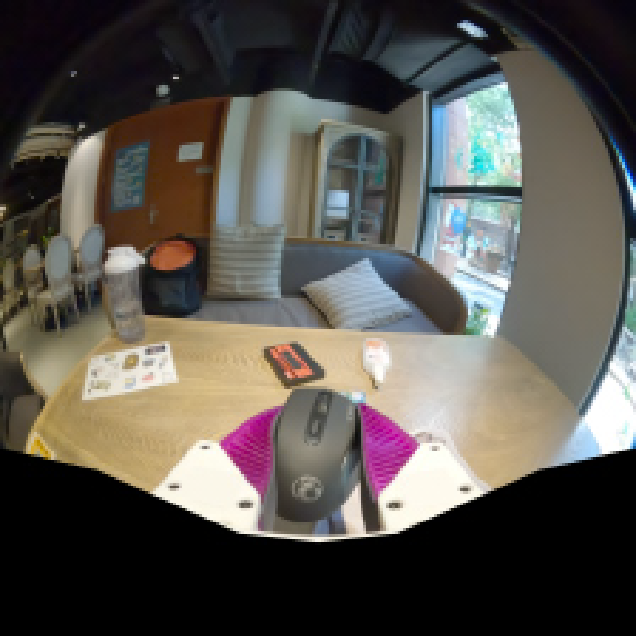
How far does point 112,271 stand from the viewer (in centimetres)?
38.1

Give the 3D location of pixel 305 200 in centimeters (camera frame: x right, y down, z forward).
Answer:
(-14.9, -130.8, 256.8)

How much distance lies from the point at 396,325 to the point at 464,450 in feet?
3.179

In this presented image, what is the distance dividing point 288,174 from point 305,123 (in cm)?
66.0

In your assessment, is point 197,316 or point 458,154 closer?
point 197,316

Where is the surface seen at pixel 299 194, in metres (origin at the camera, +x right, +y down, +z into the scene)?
(-0.211, -1.362, 2.526)

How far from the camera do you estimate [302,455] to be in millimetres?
108

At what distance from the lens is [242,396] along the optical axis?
38.7 centimetres

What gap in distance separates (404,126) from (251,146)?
1652 mm

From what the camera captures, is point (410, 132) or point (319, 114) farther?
point (319, 114)

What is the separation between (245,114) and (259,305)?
92.13 inches

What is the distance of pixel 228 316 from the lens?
3.829 feet

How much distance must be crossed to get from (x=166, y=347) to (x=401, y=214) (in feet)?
7.972

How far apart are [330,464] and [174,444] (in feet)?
0.920

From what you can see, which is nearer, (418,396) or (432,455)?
(432,455)

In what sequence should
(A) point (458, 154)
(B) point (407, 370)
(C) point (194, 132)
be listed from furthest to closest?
(C) point (194, 132) → (A) point (458, 154) → (B) point (407, 370)

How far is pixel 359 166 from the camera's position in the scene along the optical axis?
2.081 m

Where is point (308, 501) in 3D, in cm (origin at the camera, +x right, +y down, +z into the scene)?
(-0.5, 9.3, 9.9)

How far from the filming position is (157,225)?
2.473m

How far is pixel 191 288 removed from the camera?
120.2 cm

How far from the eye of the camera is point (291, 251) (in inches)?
55.45

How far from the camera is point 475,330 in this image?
1.508 m

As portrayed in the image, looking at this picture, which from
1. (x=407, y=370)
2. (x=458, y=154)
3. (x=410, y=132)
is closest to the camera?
(x=407, y=370)
